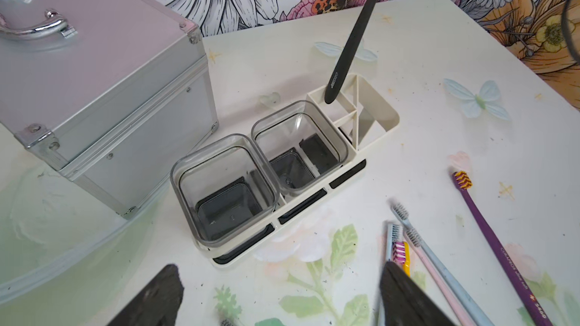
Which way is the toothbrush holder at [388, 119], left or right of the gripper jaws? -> right
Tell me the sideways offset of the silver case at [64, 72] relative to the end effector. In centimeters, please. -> left 16.9 centimetres
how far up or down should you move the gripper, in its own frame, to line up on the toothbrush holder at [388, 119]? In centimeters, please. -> down 2.1 centimetres
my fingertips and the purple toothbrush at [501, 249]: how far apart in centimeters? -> 35.4 centimetres
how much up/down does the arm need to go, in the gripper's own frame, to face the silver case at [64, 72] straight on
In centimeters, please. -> up 3.9 centimetres
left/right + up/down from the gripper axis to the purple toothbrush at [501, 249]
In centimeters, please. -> right 26.8 centimetres, down 17.1 centimetres
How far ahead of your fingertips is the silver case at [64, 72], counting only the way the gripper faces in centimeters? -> 13.5 centimetres
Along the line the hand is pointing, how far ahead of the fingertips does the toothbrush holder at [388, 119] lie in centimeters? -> 18.8 centimetres
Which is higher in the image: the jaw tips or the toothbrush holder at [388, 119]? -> the toothbrush holder at [388, 119]
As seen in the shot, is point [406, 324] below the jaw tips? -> yes
